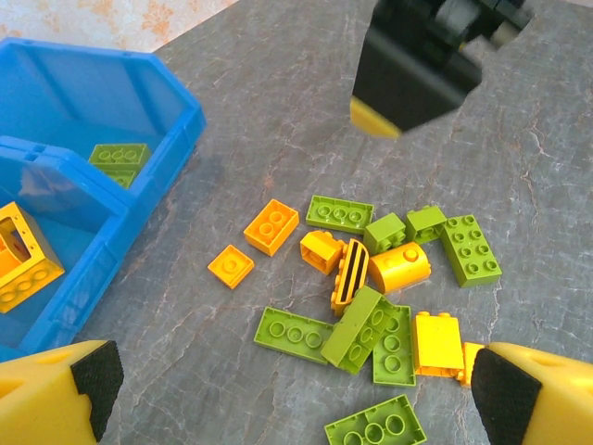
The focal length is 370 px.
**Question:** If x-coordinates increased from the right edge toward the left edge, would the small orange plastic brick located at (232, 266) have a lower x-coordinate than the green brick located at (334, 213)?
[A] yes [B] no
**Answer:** B

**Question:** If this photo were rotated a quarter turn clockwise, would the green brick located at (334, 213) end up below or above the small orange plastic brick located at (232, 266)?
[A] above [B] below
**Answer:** B

